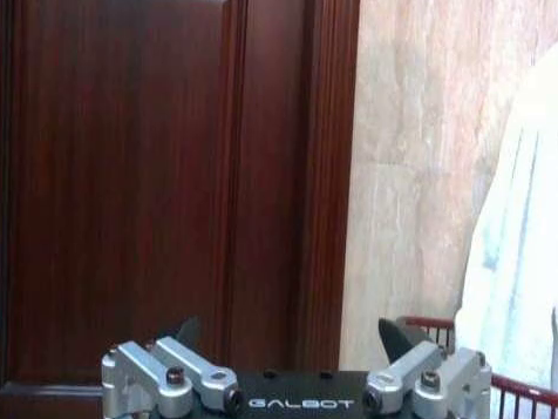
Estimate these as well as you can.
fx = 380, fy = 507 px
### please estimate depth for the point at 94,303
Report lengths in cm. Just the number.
72.0

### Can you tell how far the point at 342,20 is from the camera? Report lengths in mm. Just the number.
629

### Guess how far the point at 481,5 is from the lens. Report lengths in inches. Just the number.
26.7

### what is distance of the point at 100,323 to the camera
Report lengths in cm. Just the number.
72.3

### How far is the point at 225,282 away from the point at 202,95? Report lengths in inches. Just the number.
10.8

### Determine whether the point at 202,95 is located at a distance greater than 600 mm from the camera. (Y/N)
Y

